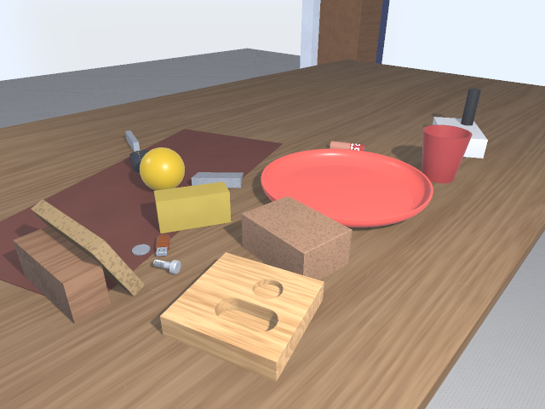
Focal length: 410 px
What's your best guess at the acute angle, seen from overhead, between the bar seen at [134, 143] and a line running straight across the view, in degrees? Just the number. 62
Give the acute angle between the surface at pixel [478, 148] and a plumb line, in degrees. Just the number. 0
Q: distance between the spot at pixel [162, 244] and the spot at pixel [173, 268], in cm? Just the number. 5.5
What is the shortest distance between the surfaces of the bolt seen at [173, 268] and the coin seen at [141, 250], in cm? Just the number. 3.0
